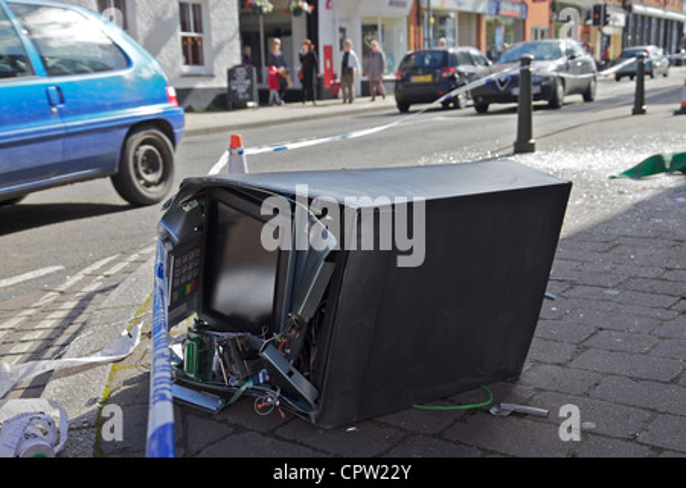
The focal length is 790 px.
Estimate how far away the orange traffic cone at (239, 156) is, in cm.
535.9
